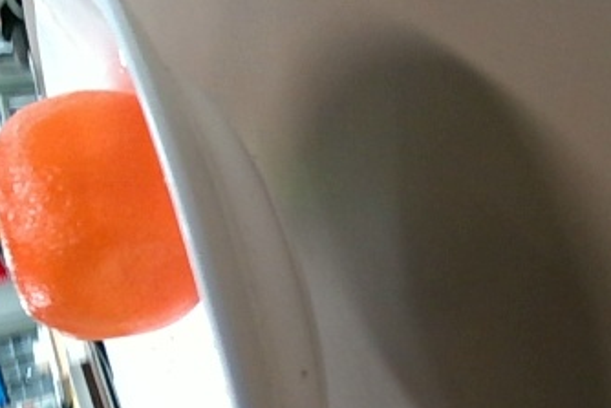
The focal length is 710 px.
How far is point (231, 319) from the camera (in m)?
0.113
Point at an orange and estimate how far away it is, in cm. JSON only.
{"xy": [94, 249], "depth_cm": 17.2}
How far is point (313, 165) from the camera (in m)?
0.249
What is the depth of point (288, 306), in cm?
14.8
